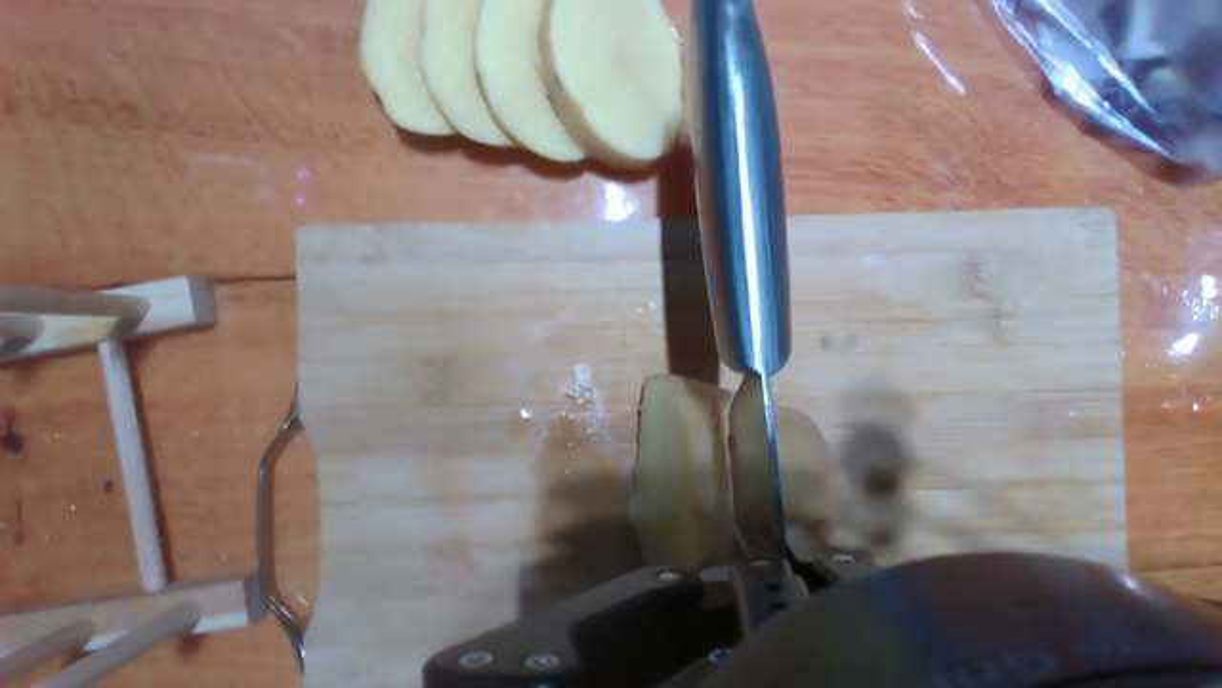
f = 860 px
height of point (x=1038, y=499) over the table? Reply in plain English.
Relative to the table, the height of point (x=1038, y=499) is 0.017 m.
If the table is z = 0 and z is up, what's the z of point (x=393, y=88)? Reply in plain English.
Measured up from the table, point (x=393, y=88) is at 0.027 m.
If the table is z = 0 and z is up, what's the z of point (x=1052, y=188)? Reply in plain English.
Measured up from the table, point (x=1052, y=188) is at 0.000 m.
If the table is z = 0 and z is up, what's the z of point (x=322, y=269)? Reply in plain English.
Point (x=322, y=269) is 0.017 m above the table.
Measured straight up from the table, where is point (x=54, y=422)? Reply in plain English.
Measured up from the table, point (x=54, y=422) is at 0.000 m.
